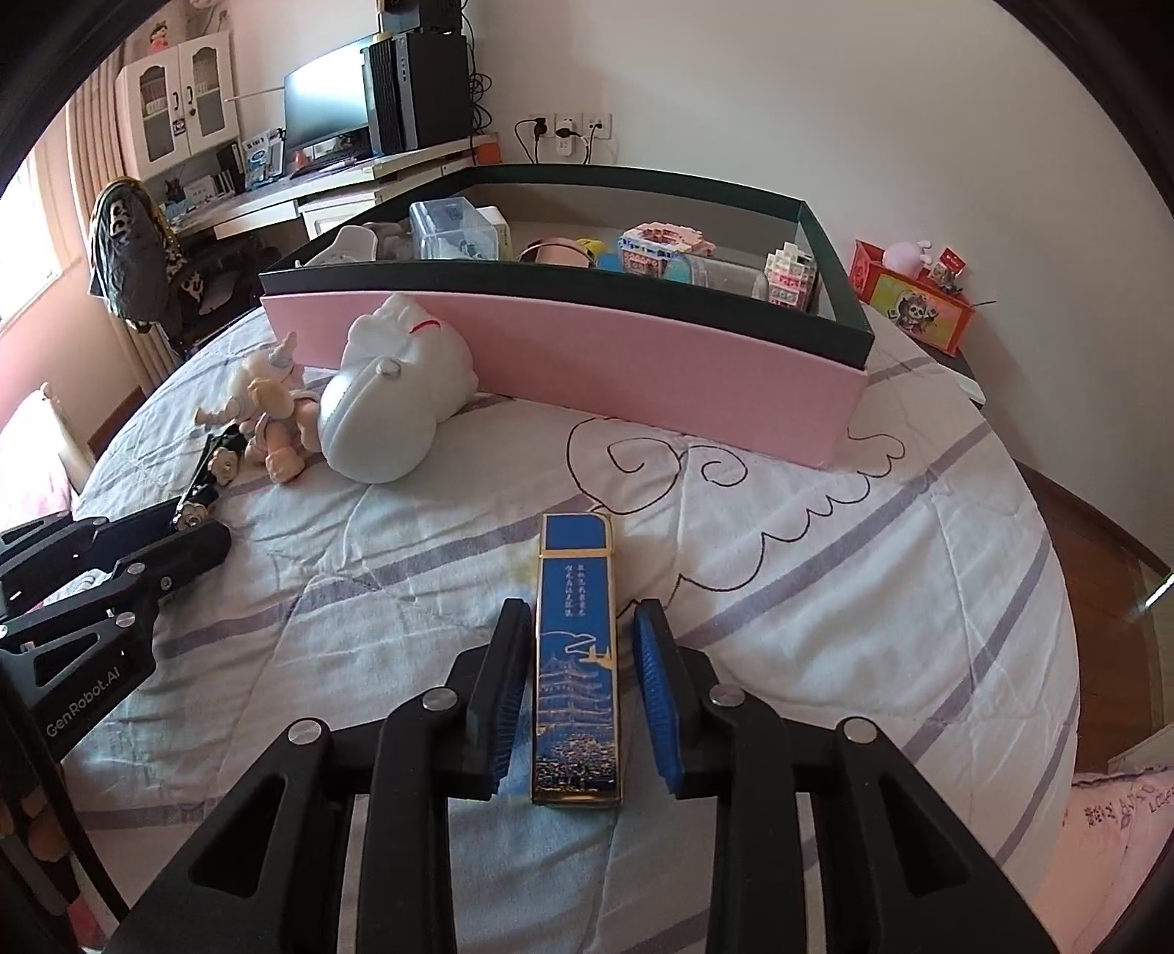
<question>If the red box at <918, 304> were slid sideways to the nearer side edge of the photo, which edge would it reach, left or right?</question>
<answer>right</answer>
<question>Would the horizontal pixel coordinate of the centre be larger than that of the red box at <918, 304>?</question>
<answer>no</answer>
